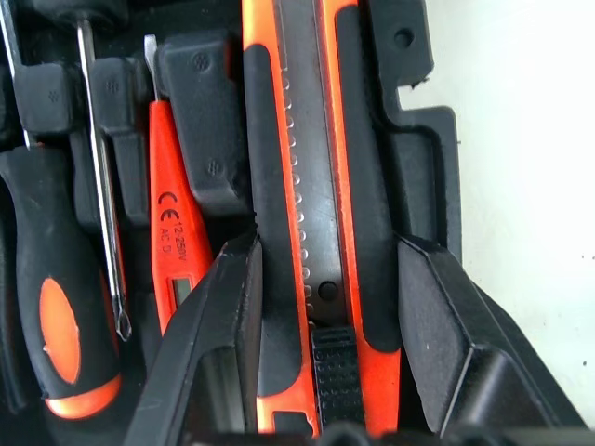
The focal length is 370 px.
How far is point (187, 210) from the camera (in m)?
0.100
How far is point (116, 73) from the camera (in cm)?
9.8
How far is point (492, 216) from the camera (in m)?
0.118
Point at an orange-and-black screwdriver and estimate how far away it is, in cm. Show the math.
Location: (57, 308)
Endpoints: (31, 135), (85, 417)
Span in pixels = sqrt((85 - 31)**2 + (417 - 135)**2) = 287 px
Actual span ~ 8.3 cm
Distance = focal length * actual span / span in pixels = 370 * 8.3 / 287 = 10.7 cm
